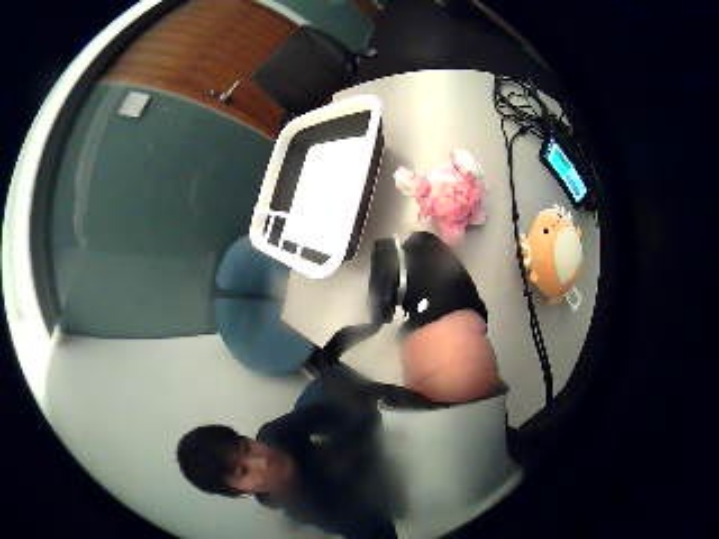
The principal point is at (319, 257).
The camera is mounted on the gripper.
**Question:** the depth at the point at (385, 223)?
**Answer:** about 37 cm

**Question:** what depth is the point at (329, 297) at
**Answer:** about 44 cm

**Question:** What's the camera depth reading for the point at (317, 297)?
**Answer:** about 46 cm

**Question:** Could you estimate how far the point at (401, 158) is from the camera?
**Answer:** about 35 cm

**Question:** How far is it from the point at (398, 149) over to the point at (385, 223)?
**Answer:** about 19 cm

